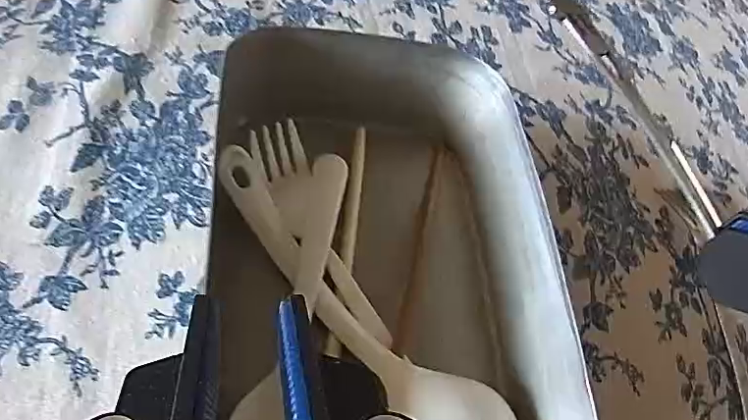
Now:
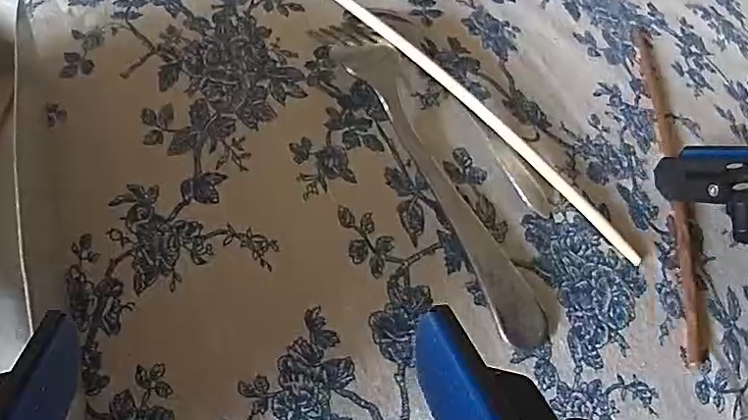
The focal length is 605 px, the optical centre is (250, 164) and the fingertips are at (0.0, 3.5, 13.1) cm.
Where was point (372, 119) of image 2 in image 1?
[695, 285]
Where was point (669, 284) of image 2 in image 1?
out of view
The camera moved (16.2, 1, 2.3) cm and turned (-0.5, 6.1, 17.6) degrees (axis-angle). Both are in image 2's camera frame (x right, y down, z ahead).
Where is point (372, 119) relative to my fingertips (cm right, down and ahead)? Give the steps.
Match in image 1: (695, 285)
Lens distortion: too large to triangulate
Estimated depth ≈ 24.9 cm
Right of the camera = (x - centre x) · depth / focal length = (372 - 250) · 24.9 / 605 = 5.0 cm
Down from the camera = (y - centre y) · depth / focal length = (119 - 164) · 24.9 / 605 = -1.9 cm
Offset = (right, down, depth) - fingertips = (5.0, -1.9, 24.9) - (0.0, 3.5, 13.1) = (5.0, -5.4, 11.8) cm
Between the fingers? no
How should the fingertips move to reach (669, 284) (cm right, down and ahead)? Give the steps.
Match in image 1: out of view, so can't triangulate
Estimated depth ≈ 19.5 cm
Right of the camera ≈ 16.7 cm
Down from the camera ≈ 4.7 cm
Offset = (right, down, depth) - fingertips = (16.7, 4.7, 19.5) - (0.0, 3.5, 13.1) = (16.7, 1.2, 6.4) cm
Between the fingers? no
